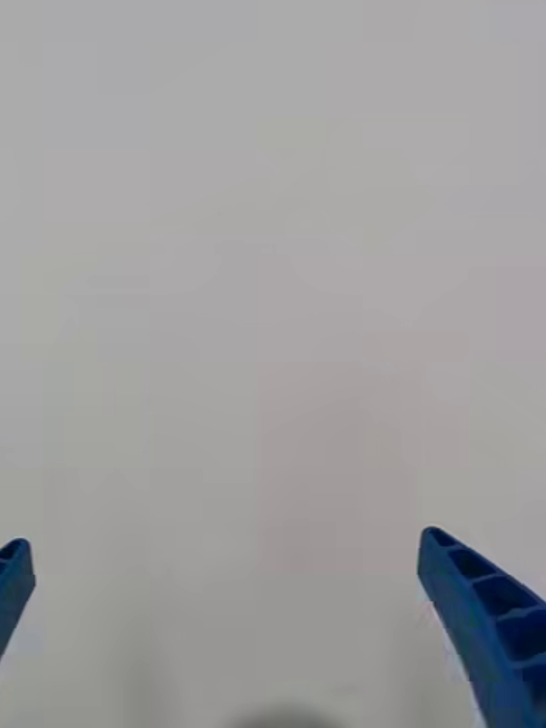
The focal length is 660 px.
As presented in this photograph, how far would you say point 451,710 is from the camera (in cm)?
21.0

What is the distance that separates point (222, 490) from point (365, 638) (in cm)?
6.5

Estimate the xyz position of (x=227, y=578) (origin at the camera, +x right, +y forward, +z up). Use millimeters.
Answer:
(-15, 208, -68)

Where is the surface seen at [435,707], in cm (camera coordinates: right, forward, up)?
(5.1, 21.0, -10.9)

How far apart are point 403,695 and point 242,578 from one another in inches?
2.49

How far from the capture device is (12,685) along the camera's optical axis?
21.3 centimetres

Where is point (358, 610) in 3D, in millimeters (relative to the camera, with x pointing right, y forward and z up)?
(27, 208, -78)

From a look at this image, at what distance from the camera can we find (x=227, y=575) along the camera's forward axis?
208 mm

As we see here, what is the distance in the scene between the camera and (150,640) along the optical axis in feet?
0.69

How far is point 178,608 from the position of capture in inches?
8.22

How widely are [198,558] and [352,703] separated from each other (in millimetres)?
67

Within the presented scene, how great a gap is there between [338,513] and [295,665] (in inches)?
2.03

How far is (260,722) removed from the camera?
0.690 feet

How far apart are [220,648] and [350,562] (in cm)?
5.1

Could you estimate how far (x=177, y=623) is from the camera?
8.23 inches

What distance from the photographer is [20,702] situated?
21.3 centimetres

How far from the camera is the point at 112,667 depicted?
0.21 meters

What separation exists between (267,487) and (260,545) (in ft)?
0.06
